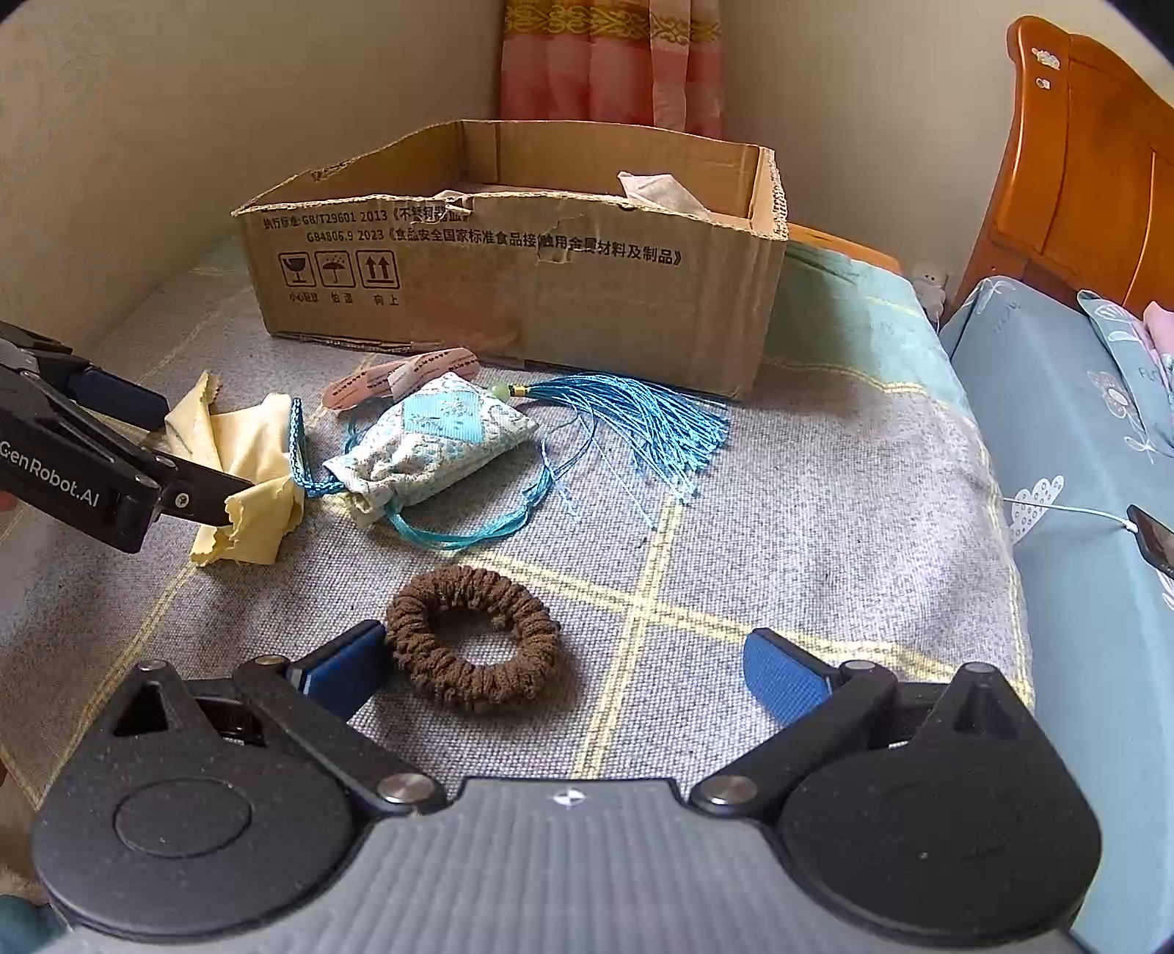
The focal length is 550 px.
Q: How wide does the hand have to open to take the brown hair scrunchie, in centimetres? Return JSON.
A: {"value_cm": 4.7}
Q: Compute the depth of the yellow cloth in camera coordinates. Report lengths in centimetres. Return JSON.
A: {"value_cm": 18.1}
